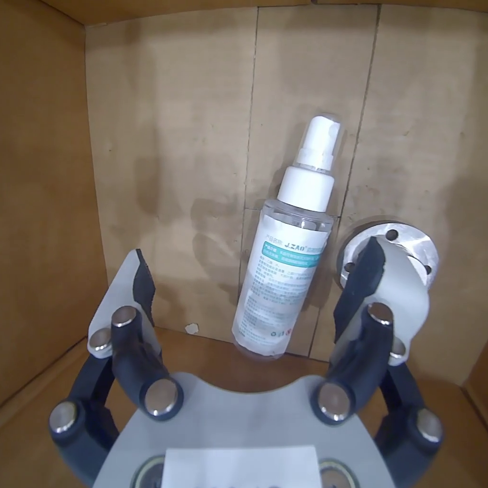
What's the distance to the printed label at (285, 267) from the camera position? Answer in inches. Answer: about 4.5 in
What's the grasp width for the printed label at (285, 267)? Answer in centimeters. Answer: about 3.4 cm
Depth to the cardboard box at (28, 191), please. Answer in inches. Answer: about 4.9 in
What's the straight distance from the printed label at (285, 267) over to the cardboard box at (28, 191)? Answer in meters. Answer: about 0.149 m
